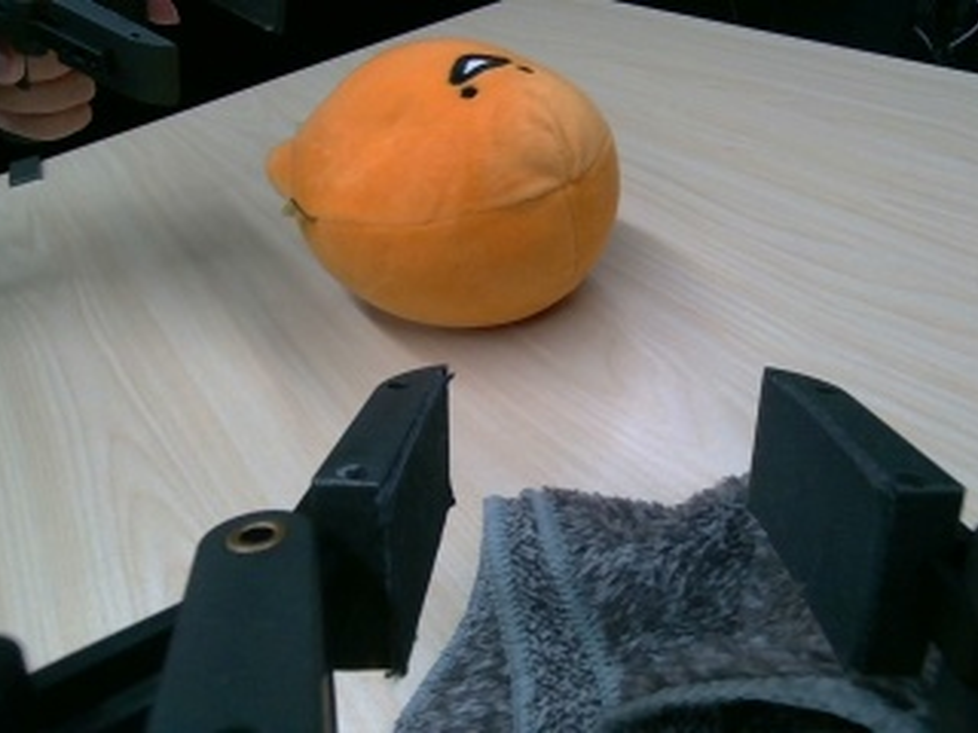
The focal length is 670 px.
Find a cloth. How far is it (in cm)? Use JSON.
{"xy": [640, 627], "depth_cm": 15.4}
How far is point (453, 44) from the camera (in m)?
0.247
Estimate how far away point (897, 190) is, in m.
0.342
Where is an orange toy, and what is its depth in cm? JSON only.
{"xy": [444, 169], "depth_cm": 22.6}
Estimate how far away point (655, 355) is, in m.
0.272
